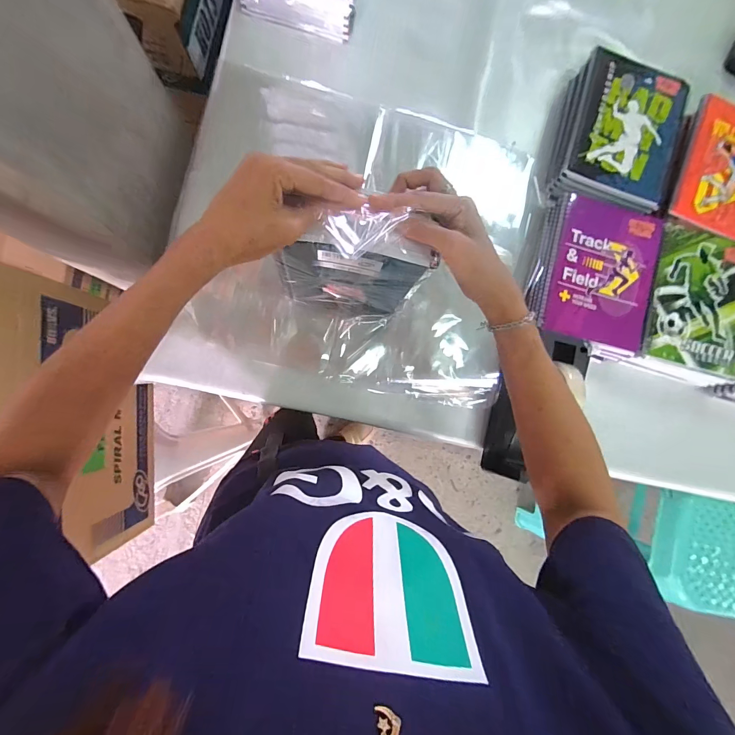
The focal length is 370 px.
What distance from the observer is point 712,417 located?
0.61 metres

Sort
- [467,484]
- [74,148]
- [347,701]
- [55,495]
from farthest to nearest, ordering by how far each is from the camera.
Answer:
[467,484] > [74,148] > [55,495] > [347,701]

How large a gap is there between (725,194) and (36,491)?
0.86 m

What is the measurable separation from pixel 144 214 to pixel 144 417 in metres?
0.35

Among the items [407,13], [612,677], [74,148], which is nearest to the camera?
[612,677]

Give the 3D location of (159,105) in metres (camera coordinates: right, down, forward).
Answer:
(-0.321, -0.404, 0.570)

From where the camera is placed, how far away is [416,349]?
0.55 meters

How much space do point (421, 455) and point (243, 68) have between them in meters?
1.15

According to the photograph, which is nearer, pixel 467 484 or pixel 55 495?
pixel 55 495

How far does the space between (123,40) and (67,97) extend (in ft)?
0.43

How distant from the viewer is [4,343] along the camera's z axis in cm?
42.6

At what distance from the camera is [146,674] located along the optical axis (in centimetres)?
16.6

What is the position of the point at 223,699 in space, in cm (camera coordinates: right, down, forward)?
(-6.2, 14.4, 16.0)

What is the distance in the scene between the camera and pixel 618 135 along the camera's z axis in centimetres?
51.4

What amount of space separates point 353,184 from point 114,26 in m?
0.41

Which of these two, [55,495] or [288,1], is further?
[288,1]

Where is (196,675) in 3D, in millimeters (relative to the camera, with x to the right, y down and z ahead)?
(-78, 141, 168)

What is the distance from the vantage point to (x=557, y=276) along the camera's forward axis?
507 mm

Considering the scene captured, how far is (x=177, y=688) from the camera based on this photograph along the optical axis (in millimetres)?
162

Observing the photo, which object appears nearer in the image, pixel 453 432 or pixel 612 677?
pixel 612 677

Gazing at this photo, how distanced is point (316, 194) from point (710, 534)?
108.1 cm

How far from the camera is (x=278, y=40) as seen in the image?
517 mm

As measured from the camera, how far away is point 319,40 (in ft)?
1.74
